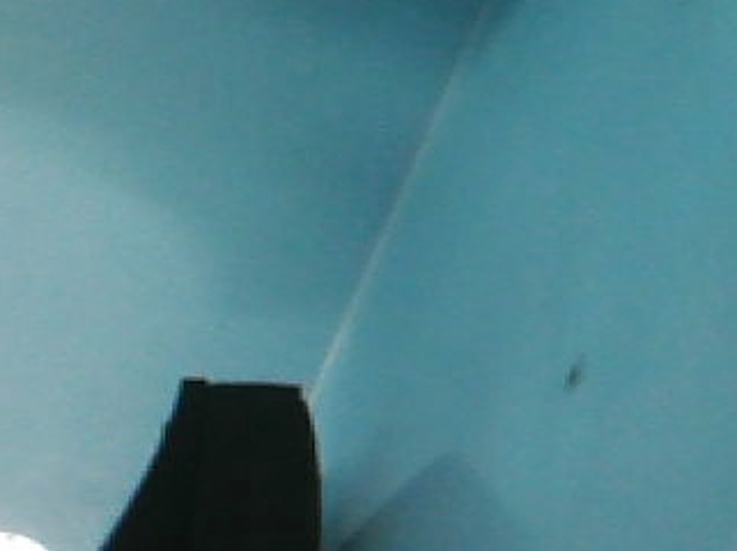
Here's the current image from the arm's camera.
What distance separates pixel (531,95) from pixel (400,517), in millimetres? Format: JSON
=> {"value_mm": 44}
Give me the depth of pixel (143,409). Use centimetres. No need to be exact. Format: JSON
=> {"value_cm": 17}
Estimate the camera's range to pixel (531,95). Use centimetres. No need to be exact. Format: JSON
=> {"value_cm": 11}
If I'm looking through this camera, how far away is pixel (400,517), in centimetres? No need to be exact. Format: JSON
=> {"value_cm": 10}
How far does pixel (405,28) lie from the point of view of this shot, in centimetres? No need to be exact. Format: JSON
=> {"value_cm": 15}
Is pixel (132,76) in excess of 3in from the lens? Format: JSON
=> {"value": true}
